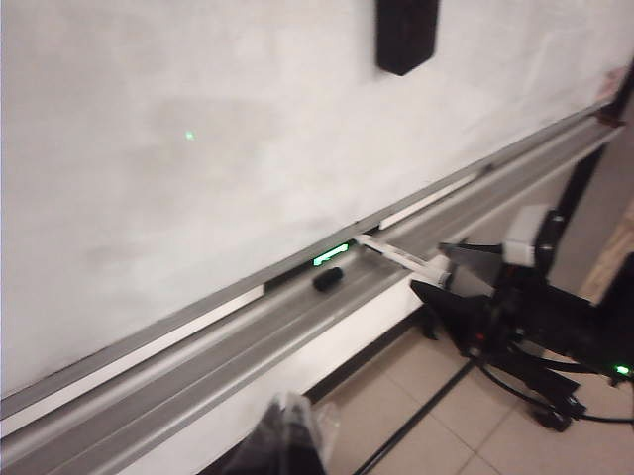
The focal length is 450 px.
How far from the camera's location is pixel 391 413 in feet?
4.73

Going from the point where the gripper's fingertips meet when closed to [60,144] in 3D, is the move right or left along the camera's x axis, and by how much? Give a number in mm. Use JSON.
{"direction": "left", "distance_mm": 134}

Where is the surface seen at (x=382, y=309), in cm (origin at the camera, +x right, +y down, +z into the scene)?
(18.1, 22.2, 141.5)

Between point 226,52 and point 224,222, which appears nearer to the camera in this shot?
point 226,52

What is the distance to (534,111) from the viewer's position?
71.6 cm

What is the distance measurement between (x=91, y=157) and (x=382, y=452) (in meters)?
1.30

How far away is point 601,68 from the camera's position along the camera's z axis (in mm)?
839

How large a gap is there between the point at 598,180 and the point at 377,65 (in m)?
0.93

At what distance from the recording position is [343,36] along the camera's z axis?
348 mm

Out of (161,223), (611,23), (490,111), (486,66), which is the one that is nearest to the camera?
(161,223)

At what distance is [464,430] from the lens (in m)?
1.41

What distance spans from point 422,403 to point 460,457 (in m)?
0.20

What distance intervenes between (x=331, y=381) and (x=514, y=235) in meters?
1.18

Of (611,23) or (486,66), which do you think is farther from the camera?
(611,23)

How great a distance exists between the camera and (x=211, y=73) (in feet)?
0.94

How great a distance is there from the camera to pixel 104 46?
234mm

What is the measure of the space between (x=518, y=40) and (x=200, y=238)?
44.9cm

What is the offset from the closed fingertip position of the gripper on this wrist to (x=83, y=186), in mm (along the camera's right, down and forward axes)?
(-133, -69, 172)

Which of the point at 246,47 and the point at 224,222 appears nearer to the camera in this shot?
the point at 246,47

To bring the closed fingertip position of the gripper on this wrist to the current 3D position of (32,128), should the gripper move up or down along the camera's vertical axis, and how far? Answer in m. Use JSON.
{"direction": "up", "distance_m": 0.094}

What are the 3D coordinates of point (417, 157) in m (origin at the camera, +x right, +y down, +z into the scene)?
(0.110, -0.097, 0.536)

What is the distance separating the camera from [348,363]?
1.47 meters

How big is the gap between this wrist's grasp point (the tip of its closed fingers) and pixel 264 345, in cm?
32.6

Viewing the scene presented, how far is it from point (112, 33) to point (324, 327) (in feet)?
0.99

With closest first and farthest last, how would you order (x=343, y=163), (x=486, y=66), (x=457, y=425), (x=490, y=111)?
(x=343, y=163)
(x=486, y=66)
(x=490, y=111)
(x=457, y=425)

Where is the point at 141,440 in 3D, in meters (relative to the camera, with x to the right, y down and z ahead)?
(-0.136, 0.149, 0.333)

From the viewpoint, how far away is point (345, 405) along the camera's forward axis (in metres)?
1.46
